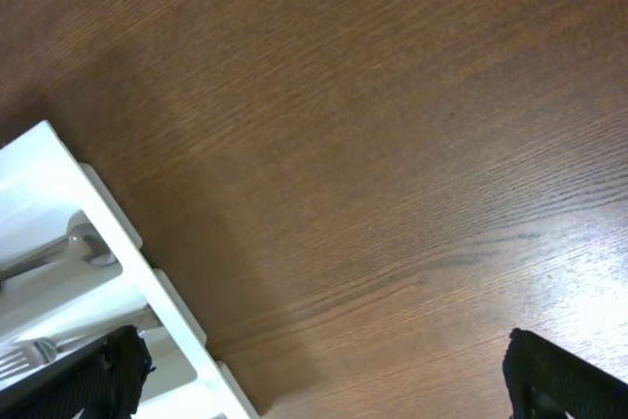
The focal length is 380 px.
Question: Along the gripper's pointing direction, how far is the fingertip plane from the spoon at pixel column 83, row 246?
a: 0.704 m
b: 0.379 m
c: 1.308 m
d: 0.204 m
Answer: d

Question: How far would my fingertips travel in a straight line to get to the fork?
a: 0.631 m
b: 0.364 m
Answer: b

Question: How far do I shift left or right to line up with the spoon at pixel column 83, row 246?
a: 0.206 m left
b: 0.206 m right
Answer: a

